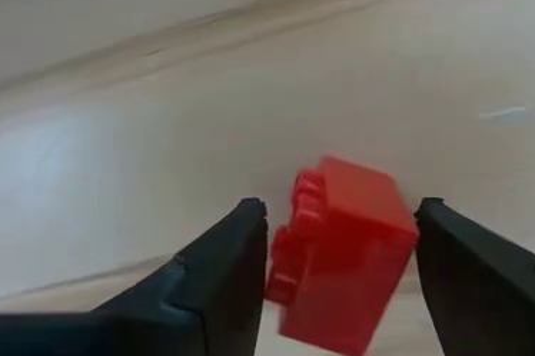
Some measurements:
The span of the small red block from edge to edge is 27 mm.
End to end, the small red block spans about 43 mm.
